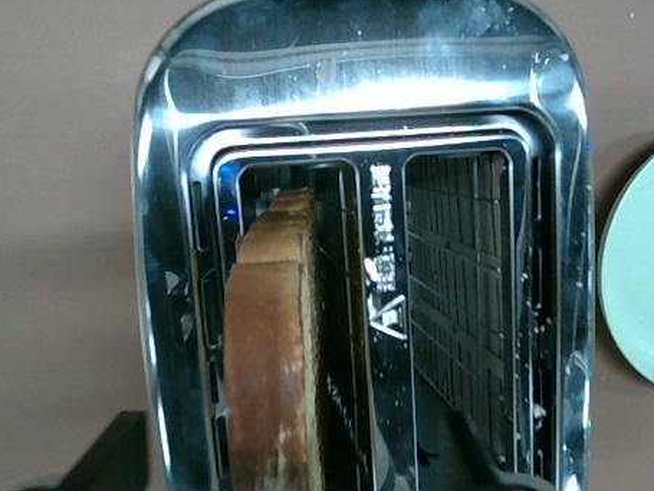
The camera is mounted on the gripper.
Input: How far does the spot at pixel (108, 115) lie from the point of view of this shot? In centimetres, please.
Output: About 33 cm.
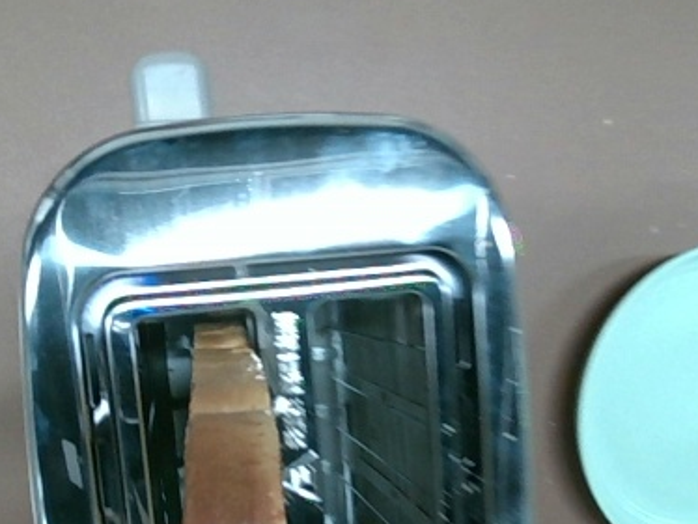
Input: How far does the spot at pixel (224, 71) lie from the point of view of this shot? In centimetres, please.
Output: About 39 cm.
